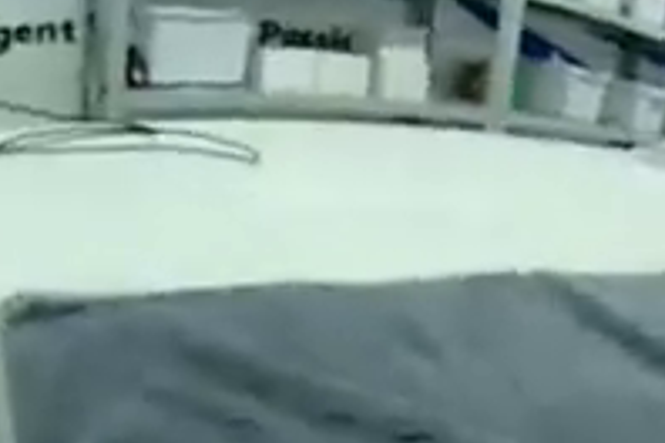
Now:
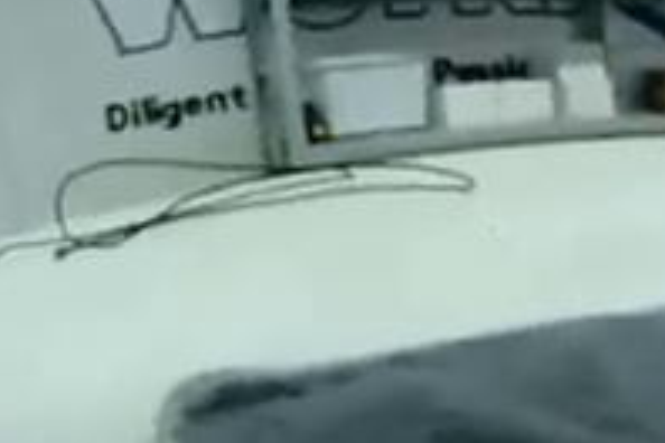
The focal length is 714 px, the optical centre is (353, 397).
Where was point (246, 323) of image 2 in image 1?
[53, 257]
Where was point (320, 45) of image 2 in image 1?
out of view
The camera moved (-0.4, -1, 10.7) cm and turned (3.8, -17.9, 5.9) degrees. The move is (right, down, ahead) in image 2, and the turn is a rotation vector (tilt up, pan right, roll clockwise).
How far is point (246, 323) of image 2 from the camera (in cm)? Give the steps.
Match in image 1: (53, 257)
Lens distortion: too large to triangulate
Estimated depth ≈ 36.2 cm
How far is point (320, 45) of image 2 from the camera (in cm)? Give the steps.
Match in image 1: out of view, so can't triangulate
Estimated depth ≈ 249.7 cm
